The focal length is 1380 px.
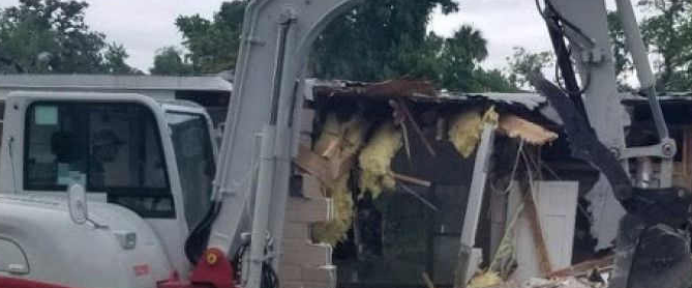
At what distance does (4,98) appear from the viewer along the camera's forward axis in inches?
492

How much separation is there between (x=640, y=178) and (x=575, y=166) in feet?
18.6

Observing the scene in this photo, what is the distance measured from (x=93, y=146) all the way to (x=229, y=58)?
14.1 m

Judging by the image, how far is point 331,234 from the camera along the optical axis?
47.1 feet

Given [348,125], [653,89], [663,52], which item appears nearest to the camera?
[653,89]

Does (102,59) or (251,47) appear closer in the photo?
(251,47)

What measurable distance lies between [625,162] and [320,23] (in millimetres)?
2552

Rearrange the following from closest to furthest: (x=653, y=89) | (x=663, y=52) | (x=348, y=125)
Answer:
(x=653, y=89), (x=348, y=125), (x=663, y=52)

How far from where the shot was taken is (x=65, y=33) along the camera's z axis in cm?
2624

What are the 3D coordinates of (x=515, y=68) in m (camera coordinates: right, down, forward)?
(3.10, -1.38, 25.22)

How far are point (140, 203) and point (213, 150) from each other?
38.7 inches

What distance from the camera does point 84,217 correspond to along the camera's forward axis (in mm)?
9929

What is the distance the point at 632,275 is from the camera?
400 inches

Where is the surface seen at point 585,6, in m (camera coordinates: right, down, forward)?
(1.81, -1.04, 10.38)

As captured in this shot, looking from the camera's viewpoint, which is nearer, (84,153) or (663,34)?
(84,153)

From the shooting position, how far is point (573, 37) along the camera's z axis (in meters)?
10.4

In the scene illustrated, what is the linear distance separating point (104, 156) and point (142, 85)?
9.49ft

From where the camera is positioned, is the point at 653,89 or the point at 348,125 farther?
the point at 348,125

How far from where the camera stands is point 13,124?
10582mm

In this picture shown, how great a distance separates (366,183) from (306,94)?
1.84 m

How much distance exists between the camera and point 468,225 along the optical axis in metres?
15.0

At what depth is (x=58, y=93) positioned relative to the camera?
417 inches

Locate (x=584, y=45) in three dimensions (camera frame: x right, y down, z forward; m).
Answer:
(1.80, -0.75, 10.38)
